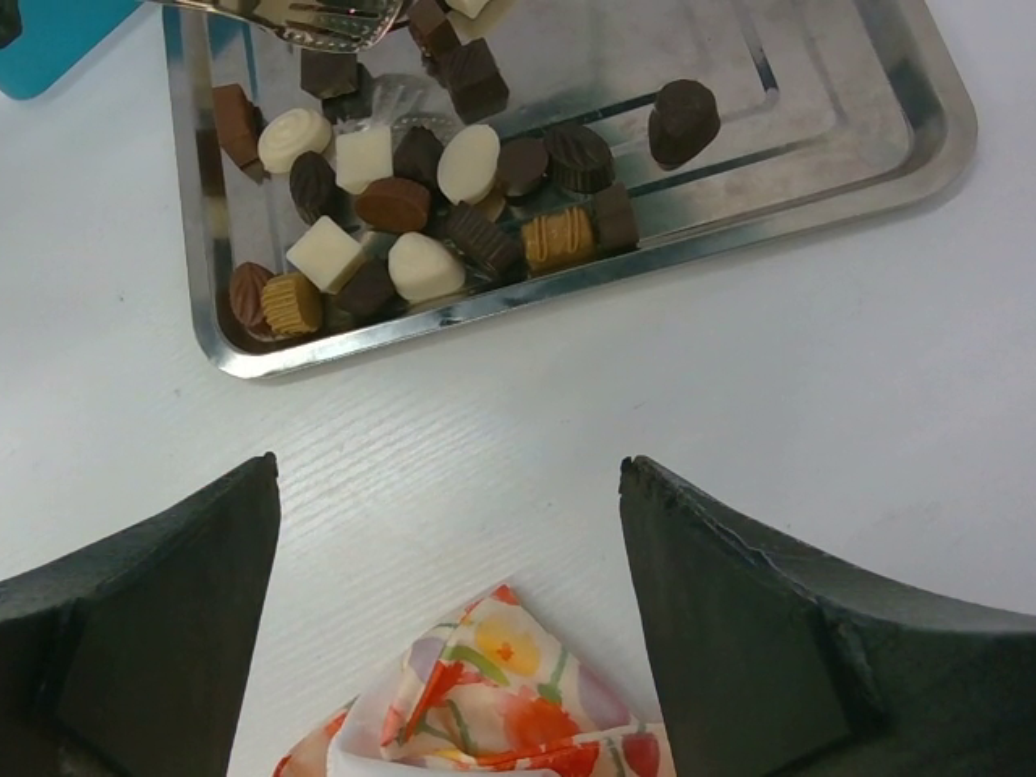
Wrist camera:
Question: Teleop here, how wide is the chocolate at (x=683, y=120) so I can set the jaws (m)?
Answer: approximately 0.030 m

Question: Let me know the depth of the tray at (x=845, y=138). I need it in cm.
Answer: approximately 29.8 cm

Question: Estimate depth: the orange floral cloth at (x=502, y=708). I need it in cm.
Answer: approximately 26.2 cm

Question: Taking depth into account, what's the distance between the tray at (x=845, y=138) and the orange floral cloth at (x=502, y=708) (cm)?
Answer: approximately 27.5 cm

